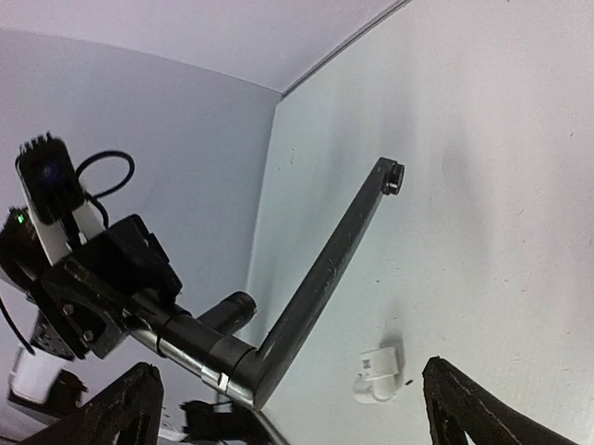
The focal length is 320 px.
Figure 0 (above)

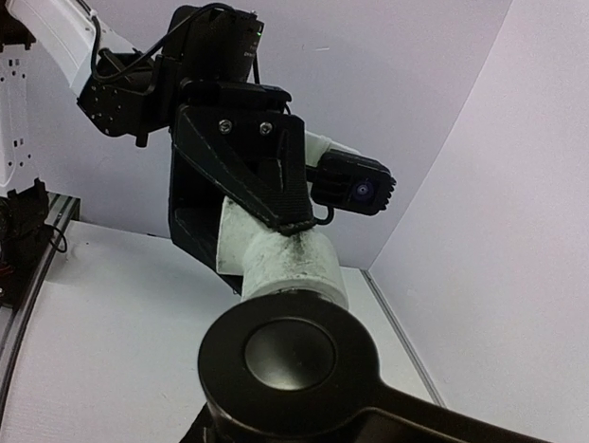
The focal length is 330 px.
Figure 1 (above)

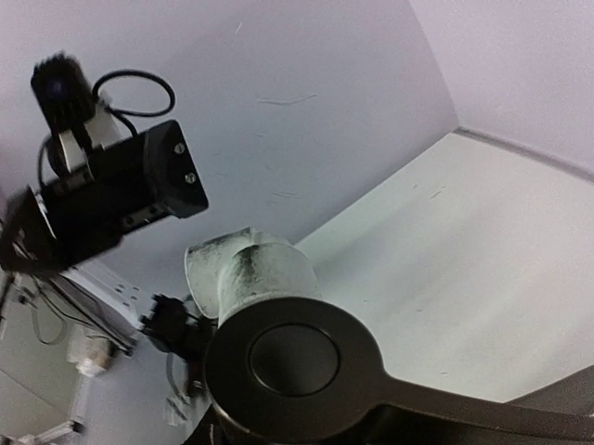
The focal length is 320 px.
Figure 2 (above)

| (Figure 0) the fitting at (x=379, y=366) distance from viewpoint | 28.7 cm |
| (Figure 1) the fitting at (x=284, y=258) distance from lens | 10.6 cm |
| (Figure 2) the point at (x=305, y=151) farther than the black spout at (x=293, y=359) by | 62.1 cm |
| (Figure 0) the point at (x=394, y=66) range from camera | 39.2 cm |
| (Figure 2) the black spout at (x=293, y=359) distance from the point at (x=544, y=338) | 40.0 cm |
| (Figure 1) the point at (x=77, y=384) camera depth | 31.8 cm |
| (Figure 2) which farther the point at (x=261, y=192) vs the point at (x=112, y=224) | The point at (x=261, y=192) |
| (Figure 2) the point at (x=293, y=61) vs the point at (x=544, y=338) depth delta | 30.6 cm |
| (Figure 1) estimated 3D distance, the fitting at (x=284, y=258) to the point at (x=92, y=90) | 23.1 cm |
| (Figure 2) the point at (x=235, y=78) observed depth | 57.4 cm |
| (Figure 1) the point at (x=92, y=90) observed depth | 21.8 cm |
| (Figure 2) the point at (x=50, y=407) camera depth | 124.9 cm |
